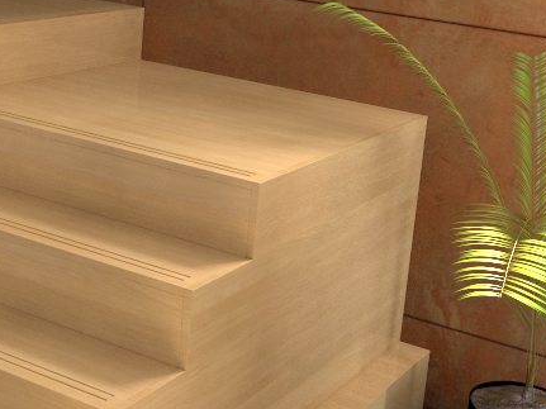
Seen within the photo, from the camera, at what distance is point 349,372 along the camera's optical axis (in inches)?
128

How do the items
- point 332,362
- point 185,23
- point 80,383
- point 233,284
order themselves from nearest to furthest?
point 80,383, point 233,284, point 332,362, point 185,23

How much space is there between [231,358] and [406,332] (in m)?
1.10

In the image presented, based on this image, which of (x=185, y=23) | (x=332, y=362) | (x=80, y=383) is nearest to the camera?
(x=80, y=383)

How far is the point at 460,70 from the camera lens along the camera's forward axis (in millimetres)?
3270

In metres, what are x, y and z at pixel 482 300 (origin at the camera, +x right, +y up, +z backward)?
(0.62, -0.28, -3.40)

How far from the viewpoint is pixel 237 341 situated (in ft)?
8.47

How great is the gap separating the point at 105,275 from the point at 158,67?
139 centimetres

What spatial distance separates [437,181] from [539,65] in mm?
504

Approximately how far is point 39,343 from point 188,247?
15.7 inches

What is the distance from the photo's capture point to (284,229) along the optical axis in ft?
8.75

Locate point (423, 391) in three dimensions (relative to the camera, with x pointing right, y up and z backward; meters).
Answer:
(0.46, -0.57, -3.55)

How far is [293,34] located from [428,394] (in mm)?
1190

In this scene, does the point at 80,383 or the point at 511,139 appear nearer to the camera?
the point at 80,383

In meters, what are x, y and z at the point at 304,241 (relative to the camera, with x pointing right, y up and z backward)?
(0.08, -0.09, -2.78)

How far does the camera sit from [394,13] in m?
3.33

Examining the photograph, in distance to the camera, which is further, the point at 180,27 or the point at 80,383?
the point at 180,27

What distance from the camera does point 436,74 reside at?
331 centimetres

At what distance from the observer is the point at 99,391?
7.45 ft

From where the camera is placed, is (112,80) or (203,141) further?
(112,80)

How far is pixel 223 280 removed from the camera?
2.46 m

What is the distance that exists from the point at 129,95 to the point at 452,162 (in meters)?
0.97

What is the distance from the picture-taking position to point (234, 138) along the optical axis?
2.87 m
